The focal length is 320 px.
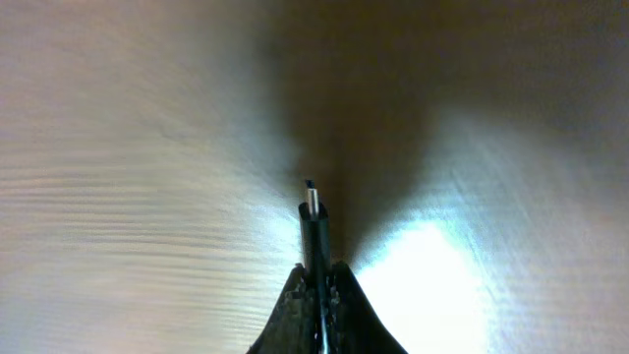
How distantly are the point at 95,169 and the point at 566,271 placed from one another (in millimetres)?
145

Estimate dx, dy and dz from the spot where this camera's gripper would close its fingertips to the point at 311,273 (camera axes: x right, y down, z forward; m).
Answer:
(0.000, -0.009, -0.010)

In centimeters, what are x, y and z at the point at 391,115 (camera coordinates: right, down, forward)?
(1.9, -1.4, 7.4)

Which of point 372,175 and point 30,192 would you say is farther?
point 30,192

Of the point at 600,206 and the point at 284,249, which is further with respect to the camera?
the point at 284,249

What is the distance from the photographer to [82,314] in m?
0.164

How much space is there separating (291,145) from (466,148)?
4.2 cm

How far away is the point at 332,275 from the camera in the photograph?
83mm

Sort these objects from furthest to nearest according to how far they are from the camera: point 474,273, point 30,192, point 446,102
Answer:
point 30,192 → point 474,273 → point 446,102

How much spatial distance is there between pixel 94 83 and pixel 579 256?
0.452 ft

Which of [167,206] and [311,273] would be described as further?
[167,206]

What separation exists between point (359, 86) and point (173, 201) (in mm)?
72

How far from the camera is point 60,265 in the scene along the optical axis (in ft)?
0.475

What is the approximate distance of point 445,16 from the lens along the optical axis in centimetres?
6.2

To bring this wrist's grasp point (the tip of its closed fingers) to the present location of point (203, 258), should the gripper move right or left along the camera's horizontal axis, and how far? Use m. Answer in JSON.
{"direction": "left", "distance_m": 0.039}

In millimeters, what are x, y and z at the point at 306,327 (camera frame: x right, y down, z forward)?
(-1, 31, 65)

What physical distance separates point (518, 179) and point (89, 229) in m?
0.147

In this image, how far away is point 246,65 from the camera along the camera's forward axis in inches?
3.00

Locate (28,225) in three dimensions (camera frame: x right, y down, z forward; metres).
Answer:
(-0.121, 0.021, 0.135)

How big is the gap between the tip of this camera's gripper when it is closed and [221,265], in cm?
3.9

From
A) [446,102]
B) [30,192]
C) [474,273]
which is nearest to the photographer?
[446,102]

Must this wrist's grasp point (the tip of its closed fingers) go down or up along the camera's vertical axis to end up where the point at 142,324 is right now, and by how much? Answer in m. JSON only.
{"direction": "down", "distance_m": 0.038}

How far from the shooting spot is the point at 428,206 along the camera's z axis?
0.273ft

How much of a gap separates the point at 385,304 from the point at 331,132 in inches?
2.46

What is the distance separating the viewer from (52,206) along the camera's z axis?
0.406 feet

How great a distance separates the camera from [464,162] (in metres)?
0.075

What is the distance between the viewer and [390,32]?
0.215 feet
